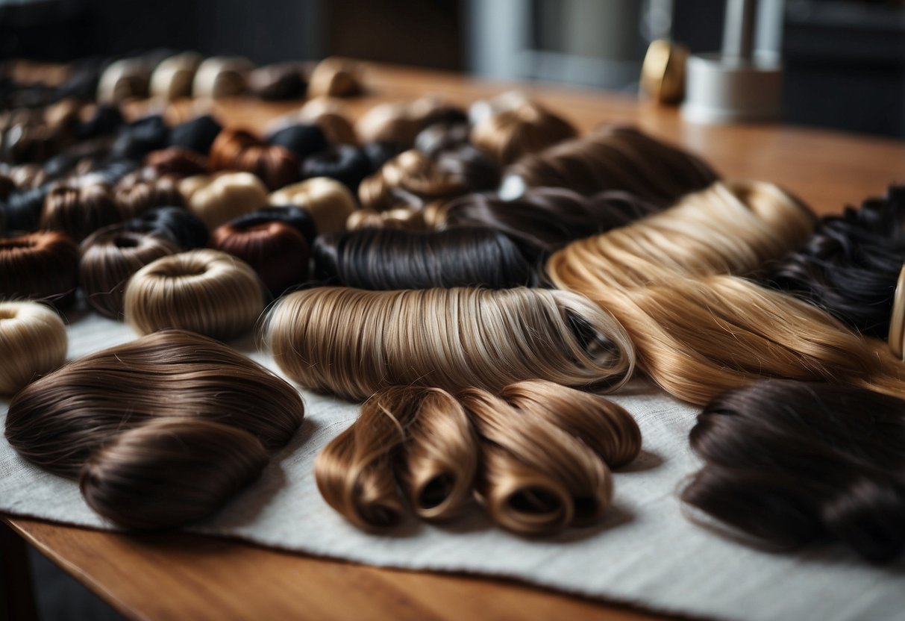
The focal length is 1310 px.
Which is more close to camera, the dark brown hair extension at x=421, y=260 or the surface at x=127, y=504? the surface at x=127, y=504
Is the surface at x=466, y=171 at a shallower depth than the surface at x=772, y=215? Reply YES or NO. NO
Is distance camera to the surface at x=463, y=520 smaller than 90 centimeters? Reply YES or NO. YES
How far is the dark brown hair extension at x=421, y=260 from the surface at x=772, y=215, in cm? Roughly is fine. 25 centimeters
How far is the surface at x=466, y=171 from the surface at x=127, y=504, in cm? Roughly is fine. 49 centimeters
